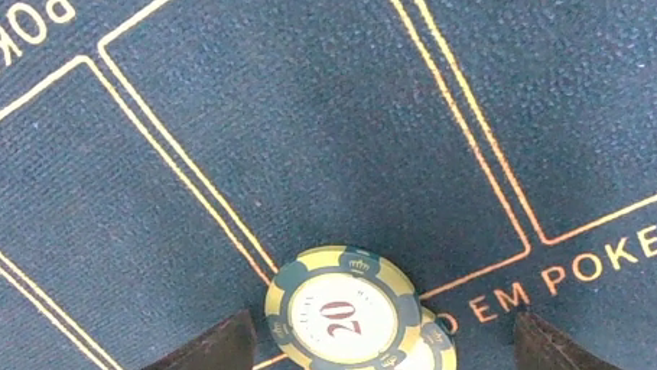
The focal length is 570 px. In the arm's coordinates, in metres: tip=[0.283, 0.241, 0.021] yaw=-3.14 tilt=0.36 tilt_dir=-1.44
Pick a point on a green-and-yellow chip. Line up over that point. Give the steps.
Green-and-yellow chip: pixel (342, 310)
Where the gripper would land: (380, 326)
Error right in the image ~ -0.009 m
Error up in the image ~ 0.008 m
Image right, in the arm's axes = (cos(yaw), sin(yaw)) = (cos(-3.14), sin(-3.14)) = (-1.000, -0.002)
Image up, in the arm's axes = (-sin(yaw), cos(yaw)) = (0.002, -1.000)
Move = error right * image right + error up * image up = -0.009 * (-1.000, -0.002) + 0.008 * (0.002, -1.000) = (0.009, -0.008) m
New position = tip + move = (0.283, 0.241) + (0.009, -0.008) = (0.292, 0.233) m
Length of the move = sqrt(0.009**2 + (-0.008)**2) = 0.012 m
Lined up already (within 0.02 m)? 0.012 < 0.02, so yes
